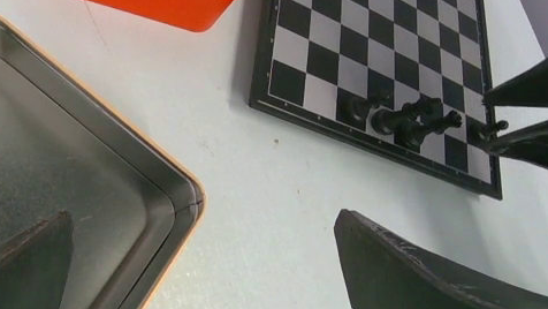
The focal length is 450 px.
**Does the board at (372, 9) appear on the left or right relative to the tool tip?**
right

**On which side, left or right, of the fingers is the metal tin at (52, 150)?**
left

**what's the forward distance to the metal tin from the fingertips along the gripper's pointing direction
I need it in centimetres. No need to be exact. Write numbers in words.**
eleven centimetres

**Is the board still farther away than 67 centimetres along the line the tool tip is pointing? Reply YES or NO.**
NO

